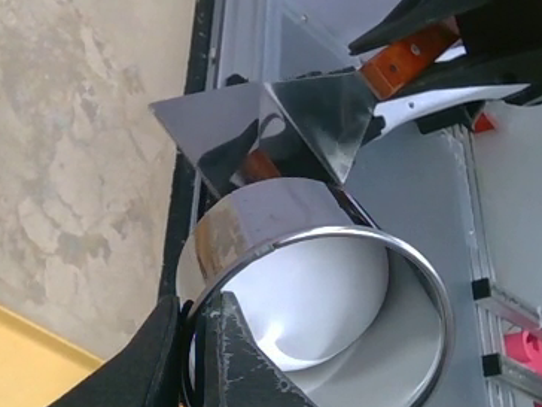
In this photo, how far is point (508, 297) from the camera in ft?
3.188

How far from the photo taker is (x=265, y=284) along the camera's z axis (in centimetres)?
14.9

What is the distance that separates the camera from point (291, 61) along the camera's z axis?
0.793 meters

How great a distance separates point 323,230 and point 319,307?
3.4cm

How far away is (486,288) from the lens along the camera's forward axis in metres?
0.944

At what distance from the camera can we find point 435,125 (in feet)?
3.052

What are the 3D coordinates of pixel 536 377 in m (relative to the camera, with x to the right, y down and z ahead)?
(0.383, 0.252, 0.948)

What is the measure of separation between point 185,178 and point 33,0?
0.204 meters

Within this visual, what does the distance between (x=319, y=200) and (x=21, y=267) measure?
0.350 meters

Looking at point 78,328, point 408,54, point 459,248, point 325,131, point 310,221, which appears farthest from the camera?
point 459,248

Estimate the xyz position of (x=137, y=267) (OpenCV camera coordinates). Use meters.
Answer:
(-0.109, 0.052, 0.515)

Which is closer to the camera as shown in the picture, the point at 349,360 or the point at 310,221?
the point at 310,221

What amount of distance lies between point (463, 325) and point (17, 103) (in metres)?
0.661

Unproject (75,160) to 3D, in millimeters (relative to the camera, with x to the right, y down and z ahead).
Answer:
(-157, -35, 502)

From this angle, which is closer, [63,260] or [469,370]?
[63,260]

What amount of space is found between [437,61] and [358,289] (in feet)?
0.876

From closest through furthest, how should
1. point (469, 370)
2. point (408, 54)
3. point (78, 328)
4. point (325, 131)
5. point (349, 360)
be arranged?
point (349, 360), point (325, 131), point (408, 54), point (78, 328), point (469, 370)

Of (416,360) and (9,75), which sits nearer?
(416,360)

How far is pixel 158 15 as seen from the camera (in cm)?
64.0

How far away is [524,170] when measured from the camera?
279.1 centimetres

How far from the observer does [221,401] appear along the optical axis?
0.286ft

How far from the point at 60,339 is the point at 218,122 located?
0.695 ft

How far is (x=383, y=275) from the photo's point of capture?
15.8 cm
